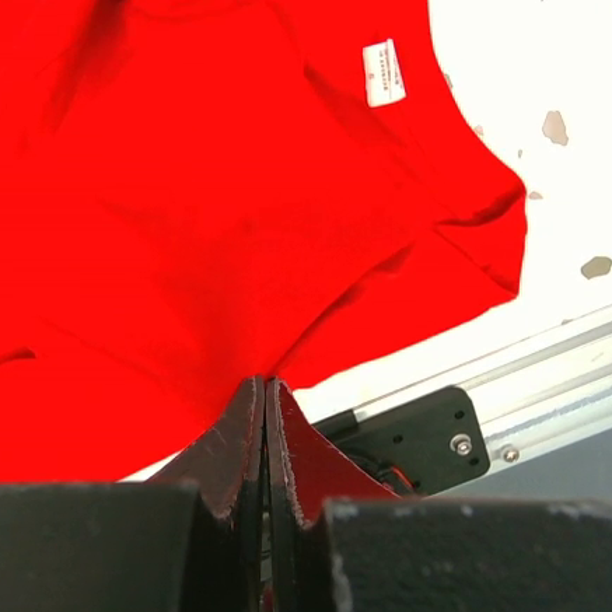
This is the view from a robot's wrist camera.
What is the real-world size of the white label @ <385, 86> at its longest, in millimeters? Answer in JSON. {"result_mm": 26}
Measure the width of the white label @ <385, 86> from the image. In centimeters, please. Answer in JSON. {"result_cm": 1.6}
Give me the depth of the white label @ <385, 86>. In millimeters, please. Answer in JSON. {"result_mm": 251}
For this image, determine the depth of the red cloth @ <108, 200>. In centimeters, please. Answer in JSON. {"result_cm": 26.7}
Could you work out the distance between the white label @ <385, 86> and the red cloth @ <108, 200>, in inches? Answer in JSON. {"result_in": 5.6}
